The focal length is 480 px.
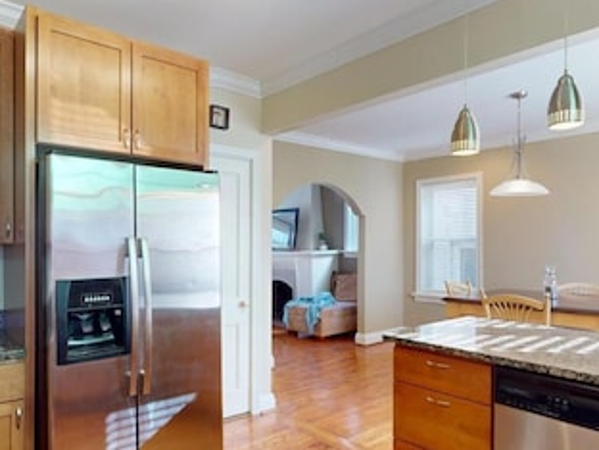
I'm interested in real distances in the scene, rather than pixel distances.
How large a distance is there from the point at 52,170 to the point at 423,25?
2.09 meters

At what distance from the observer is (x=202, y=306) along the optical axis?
2439mm

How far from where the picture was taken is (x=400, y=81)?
2948 mm

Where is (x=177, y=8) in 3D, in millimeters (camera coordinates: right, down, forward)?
(-679, -1165, 2599)

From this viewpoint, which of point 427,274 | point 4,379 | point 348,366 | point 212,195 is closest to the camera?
point 4,379

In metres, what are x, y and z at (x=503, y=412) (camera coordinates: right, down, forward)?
(0.79, 0.74, 2.01)

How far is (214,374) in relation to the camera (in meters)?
2.51

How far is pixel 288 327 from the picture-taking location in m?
7.25

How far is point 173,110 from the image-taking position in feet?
8.26

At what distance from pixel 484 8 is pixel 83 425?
2735 millimetres

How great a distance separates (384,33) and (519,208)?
375 centimetres

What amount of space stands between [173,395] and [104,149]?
4.10ft

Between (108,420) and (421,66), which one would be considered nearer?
(108,420)

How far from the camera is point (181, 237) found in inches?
92.4

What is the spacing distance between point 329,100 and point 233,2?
1.02 metres

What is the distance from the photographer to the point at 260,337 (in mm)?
3744

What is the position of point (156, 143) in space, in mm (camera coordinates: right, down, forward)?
(-753, -418, 2436)

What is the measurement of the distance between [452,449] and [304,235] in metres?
6.23

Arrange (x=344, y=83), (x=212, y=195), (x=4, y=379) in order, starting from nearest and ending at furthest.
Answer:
(x=4, y=379) → (x=212, y=195) → (x=344, y=83)

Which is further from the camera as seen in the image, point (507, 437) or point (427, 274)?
point (427, 274)

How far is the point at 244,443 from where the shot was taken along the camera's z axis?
3.18 meters

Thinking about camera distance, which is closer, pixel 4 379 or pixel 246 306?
pixel 4 379

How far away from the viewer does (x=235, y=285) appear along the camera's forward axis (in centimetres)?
358
